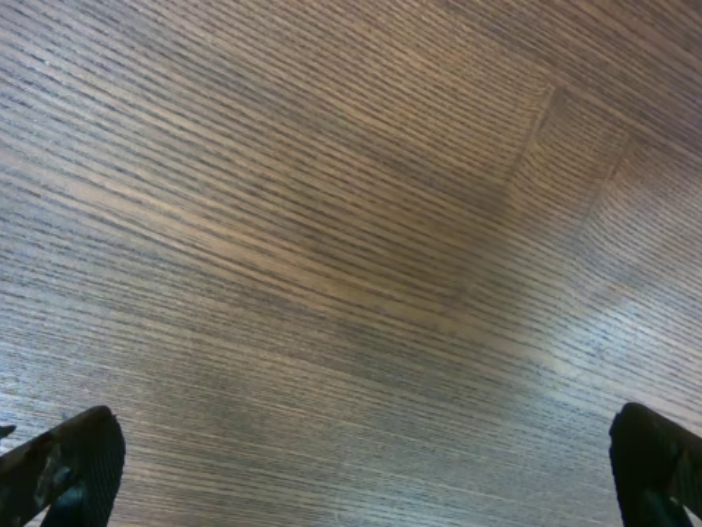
Prompt: nearer the camera? point <126, 287> or point <575, 425>
[a] point <575, 425>
[b] point <126, 287>
Response: b

Prompt: depth of point <202, 128>
[a] 33.2 centimeters
[b] 21.3 centimeters
[c] 13.6 centimeters
[d] 8.7 centimeters
Response: c

Prompt: I'd like to know the distance between point <506, 385> and point <575, 425>.
[a] 2.2 centimeters
[b] 4.0 centimeters
Response: b

Prompt: Need depth of point <506, 385> from the camera.
[a] 38.5 centimeters
[b] 17.8 centimeters
[c] 8.2 centimeters
[d] 83.4 centimeters
Response: b

Prompt: Checking: how far is point <565, 169> from my camera right now?
[a] 16.7 centimeters
[b] 31.8 centimeters
Response: a

